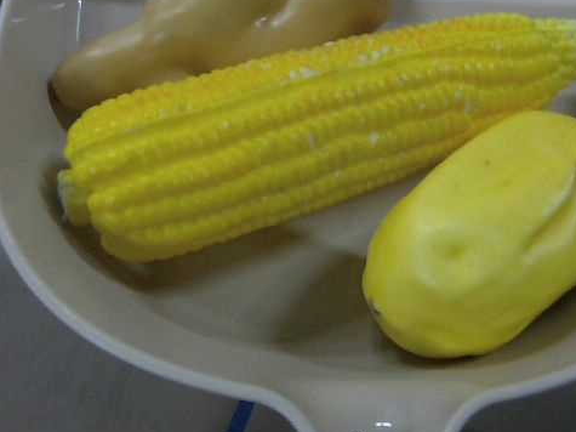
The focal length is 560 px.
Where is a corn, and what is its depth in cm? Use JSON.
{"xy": [187, 165], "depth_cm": 16.4}
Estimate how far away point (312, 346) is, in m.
0.185
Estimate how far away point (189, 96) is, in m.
0.169
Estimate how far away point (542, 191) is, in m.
0.155
